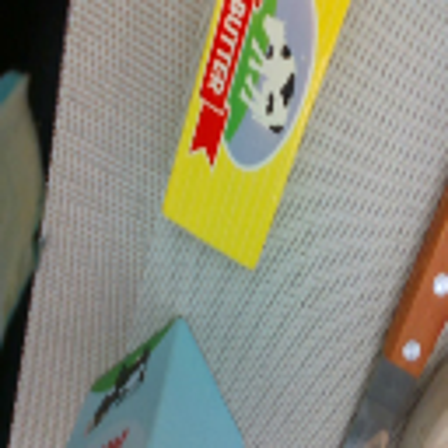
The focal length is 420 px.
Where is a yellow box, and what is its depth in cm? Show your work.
Position in the image: (264, 64)
Edge pixels: (194, 97), (300, 135)
Span in pixels = sqrt((300 - 194)**2 + (135 - 97)**2) = 113 px
Actual span ~ 3.5 cm
Distance from the camera = focal length * actual span / span in pixels = 420 * 3.5 / 113 = 13.0 cm
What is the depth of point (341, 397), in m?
0.189
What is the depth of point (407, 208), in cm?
17.0
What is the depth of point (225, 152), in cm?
13.4
